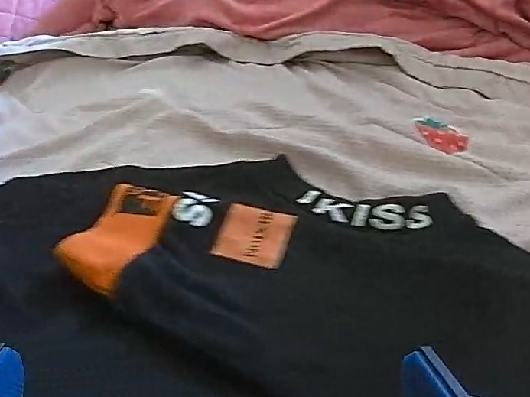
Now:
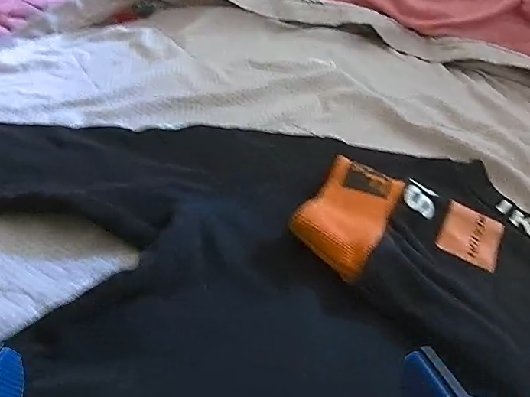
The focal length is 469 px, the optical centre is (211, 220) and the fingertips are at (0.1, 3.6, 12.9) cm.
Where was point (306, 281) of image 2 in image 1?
[74, 306]
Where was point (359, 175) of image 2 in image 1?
[133, 198]
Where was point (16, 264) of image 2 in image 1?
out of view
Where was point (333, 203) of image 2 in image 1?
[104, 231]
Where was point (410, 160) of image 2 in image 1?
[204, 171]
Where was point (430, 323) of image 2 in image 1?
[176, 332]
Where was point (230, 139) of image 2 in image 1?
[36, 186]
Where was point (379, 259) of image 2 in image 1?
[132, 277]
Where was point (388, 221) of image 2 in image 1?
[157, 238]
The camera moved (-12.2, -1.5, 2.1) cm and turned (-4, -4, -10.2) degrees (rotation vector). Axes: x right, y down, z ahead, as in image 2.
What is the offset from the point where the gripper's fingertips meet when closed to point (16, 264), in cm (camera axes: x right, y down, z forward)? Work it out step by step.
Match in image 1: out of view, so can't triangulate
Estimated depth ≈ 25.8 cm
Right of the camera ≈ -11.5 cm
Down from the camera ≈ 2.6 cm
Offset = (right, down, depth) - fingertips = (-11.5, 2.6, 25.8) - (0.1, 3.6, 12.9) = (-11.6, -1.0, 12.9) cm
Would closing now pinch that exact spot? no
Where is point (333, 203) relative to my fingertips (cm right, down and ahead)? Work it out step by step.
Match in image 1: (104, 231)
Lens distortion: small
With the camera's turn undone = (104, 231) rotated by (4, 4, 10.2) degrees = (140, 182)
Disparity in x = 140 - 333 = -193 px
Pixels from centre = 140 - 211 = -71 px
Depth = (focal length · move right - pixels from centre · move ahead) / disparity = (469 · (-12.2) - (-71) · 2.1) / (-193) = (-5721.8 - (-149.1)) / (-193) = -5572.7 / (-193) = 28.9 cm
Right of the camera ≈ 7.7 cm
Down from the camera ≈ -1.0 cm
Offset = (right, down, depth) - fingertips = (7.7, -1.0, 28.9) - (0.1, 3.6, 12.9) = (7.6, -4.6, 16.0) cm
Would closing now pinch that exact spot? no
